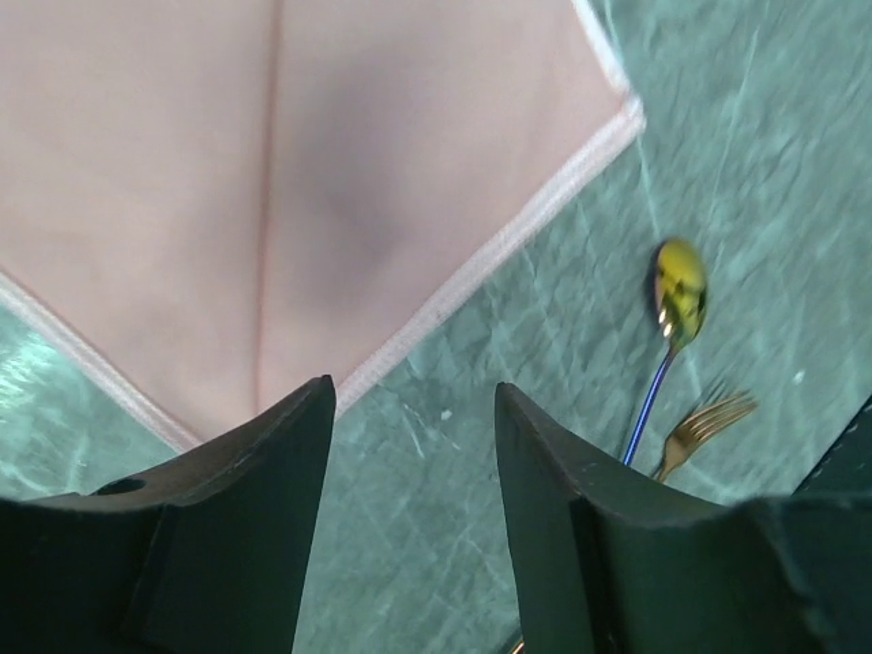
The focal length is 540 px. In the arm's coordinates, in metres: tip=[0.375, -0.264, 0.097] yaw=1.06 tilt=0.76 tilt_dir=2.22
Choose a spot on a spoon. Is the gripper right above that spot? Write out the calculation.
Spoon: pixel (679, 275)
Where the gripper would land: (351, 335)
Error right in the image: about 0.166 m
Error up in the image: about 0.022 m
Image right, in the arm's axes = (cos(yaw), sin(yaw)) = (cos(1.06), sin(1.06)) = (0.489, 0.872)
Image up, in the arm's axes = (-sin(yaw), cos(yaw)) = (-0.872, 0.489)
Move = error right * image right + error up * image up = 0.166 * (0.489, 0.872) + 0.022 * (-0.872, 0.489) = (0.062, 0.156) m
Target = tip + move = (0.375, -0.264) + (0.062, 0.156) = (0.437, -0.108) m
Length of the move = sqrt(0.062^2 + 0.156^2) = 0.168 m
Lined up (within 0.02 m)? 0.168 >= 0.02, so no
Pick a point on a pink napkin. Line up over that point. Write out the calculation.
Pink napkin: pixel (255, 191)
Where the gripper would land: (351, 335)
Error right in the image: about -0.036 m
Error up in the image: about 0.058 m
Image right, in the arm's axes = (cos(yaw), sin(yaw)) = (cos(1.06), sin(1.06)) = (0.489, 0.872)
Image up, in the arm's axes = (-sin(yaw), cos(yaw)) = (-0.872, 0.489)
Move = error right * image right + error up * image up = -0.036 * (0.489, 0.872) + 0.058 * (-0.872, 0.489) = (-0.068, -0.003) m
Target = tip + move = (0.375, -0.264) + (-0.068, -0.003) = (0.307, -0.267) m
Length of the move = sqrt((-0.068)^2 + (-0.003)^2) = 0.068 m
Lined up already (within 0.02 m)? 0.068 >= 0.02, so no
